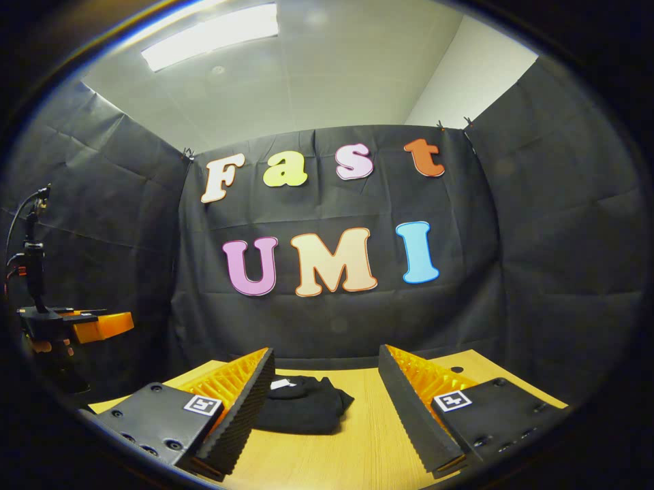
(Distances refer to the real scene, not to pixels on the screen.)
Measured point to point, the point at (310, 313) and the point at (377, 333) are 31 centimeters apart.
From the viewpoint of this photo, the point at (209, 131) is 199 centimeters away.
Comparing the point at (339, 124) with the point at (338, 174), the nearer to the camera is the point at (338, 174).
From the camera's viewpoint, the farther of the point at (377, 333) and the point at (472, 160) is the point at (472, 160).
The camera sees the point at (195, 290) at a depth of 98 centimeters.
